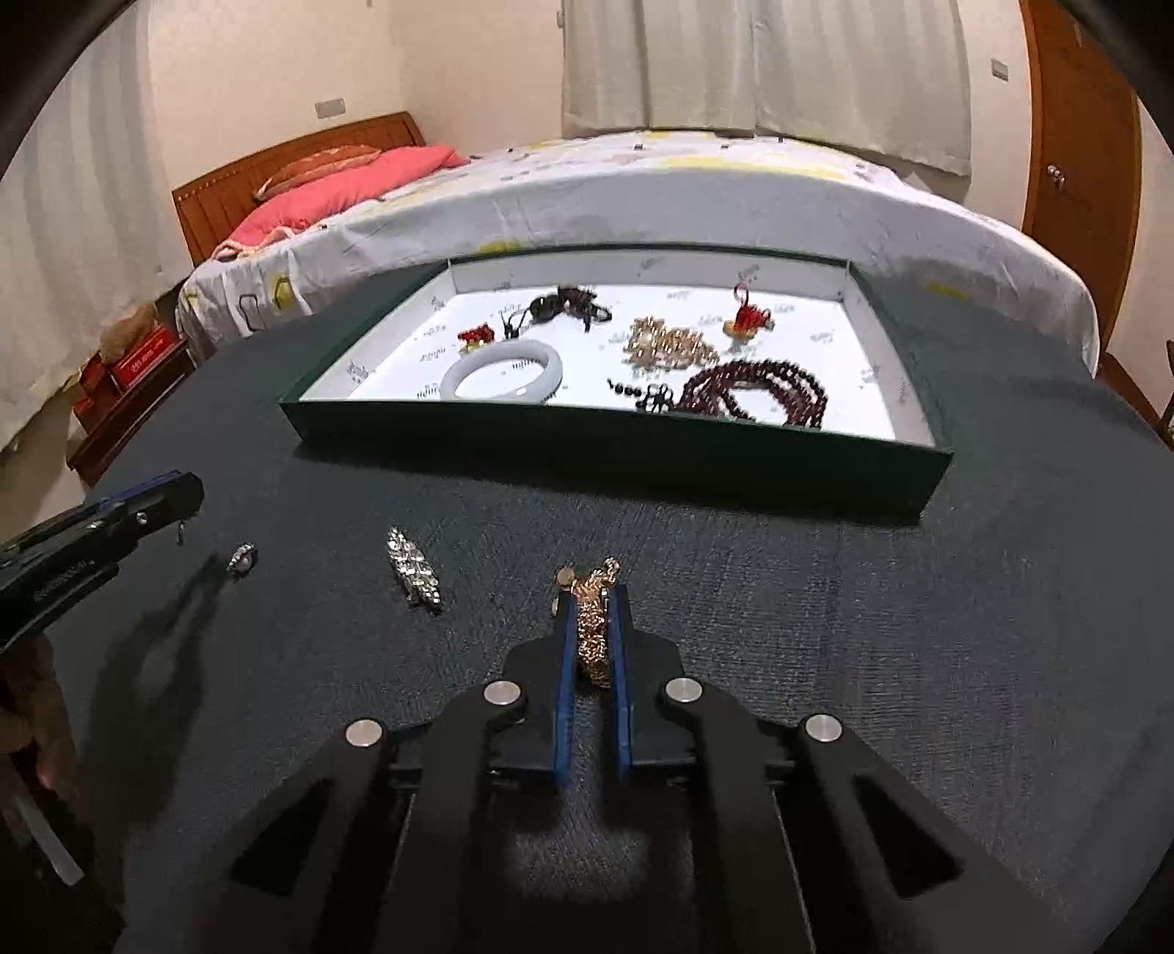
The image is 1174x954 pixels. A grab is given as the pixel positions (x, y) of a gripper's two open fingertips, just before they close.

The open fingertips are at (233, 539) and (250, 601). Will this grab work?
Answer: Yes

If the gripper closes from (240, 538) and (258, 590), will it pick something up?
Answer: Yes

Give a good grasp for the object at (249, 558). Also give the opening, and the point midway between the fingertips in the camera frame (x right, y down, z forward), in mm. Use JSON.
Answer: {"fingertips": [[238, 544], [252, 586]], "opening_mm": 39, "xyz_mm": [-174, 35, 173]}

